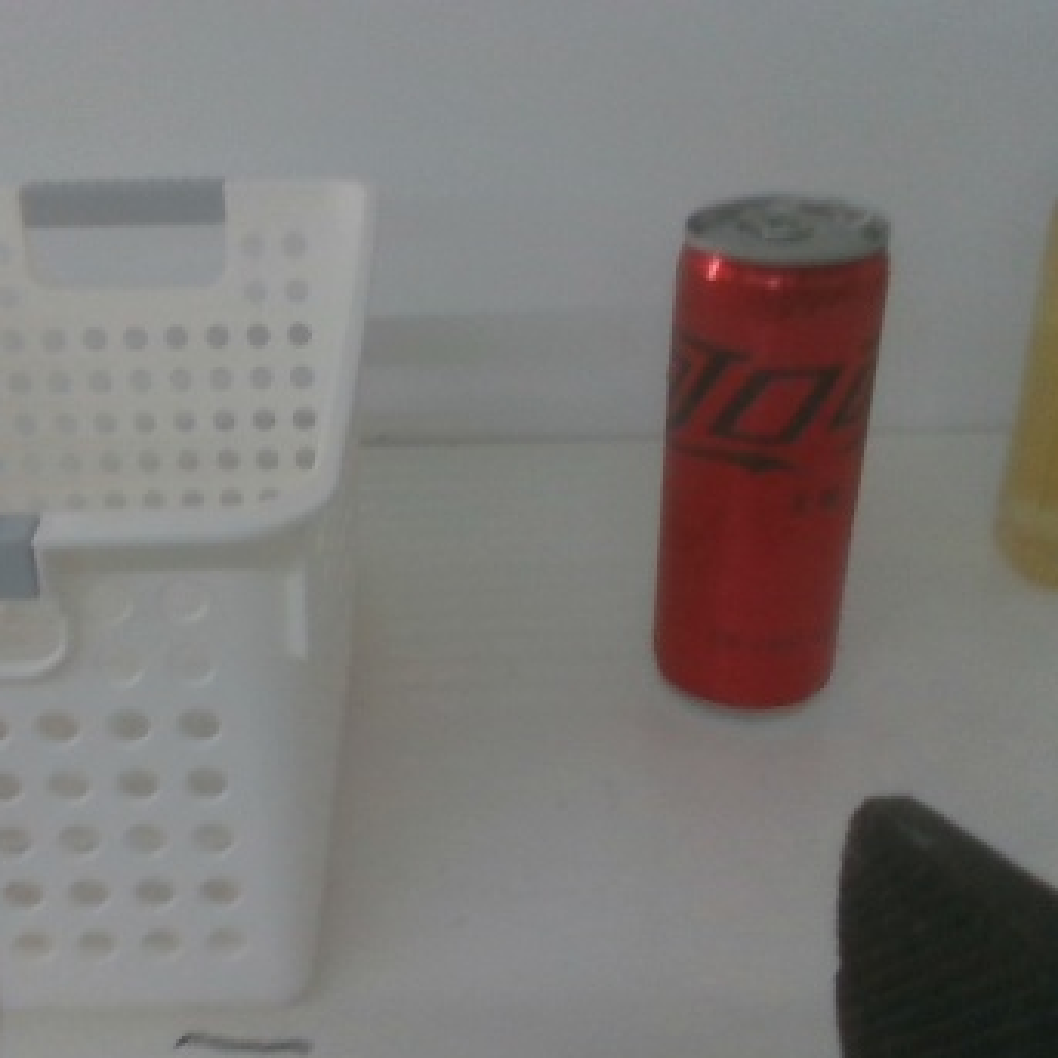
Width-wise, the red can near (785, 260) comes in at 5 cm.
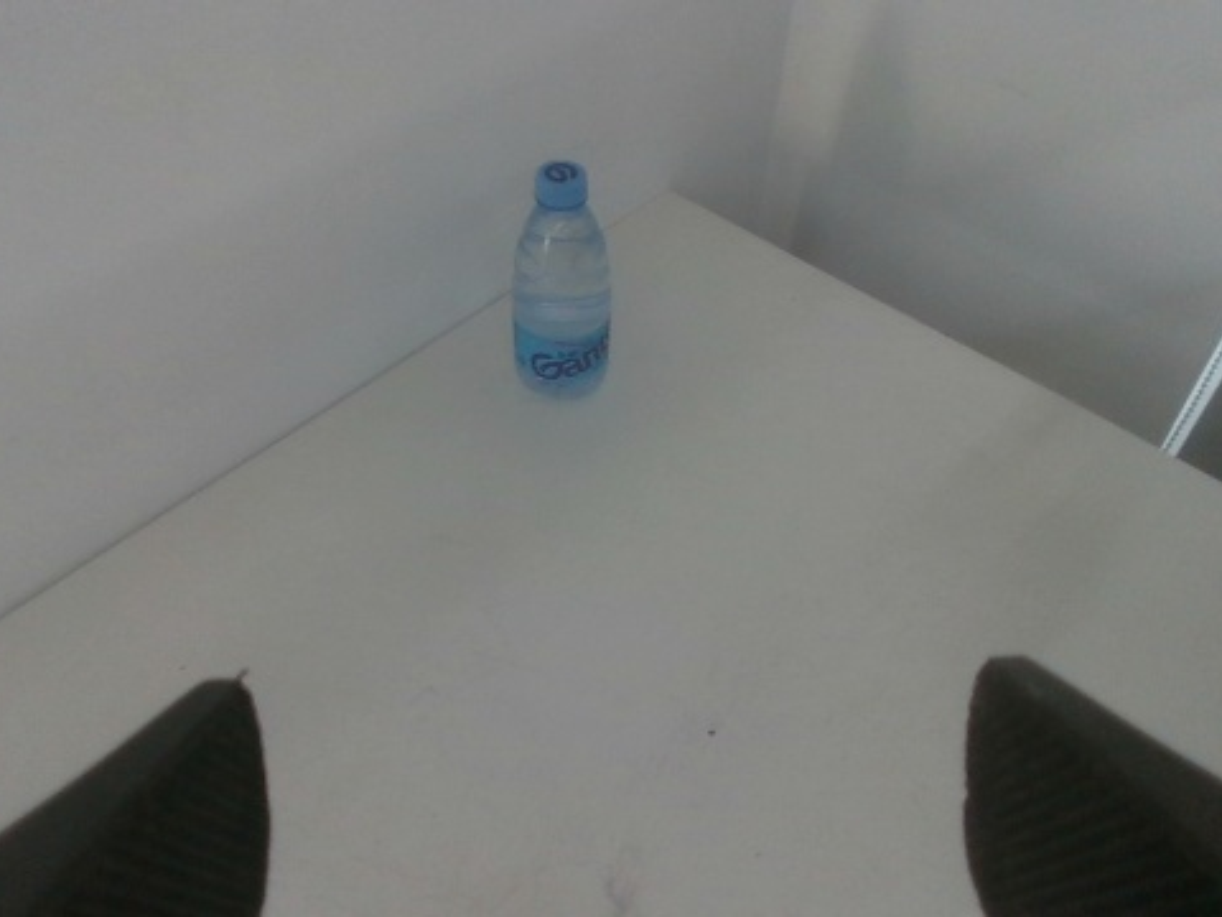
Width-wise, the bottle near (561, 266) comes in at 6 cm.
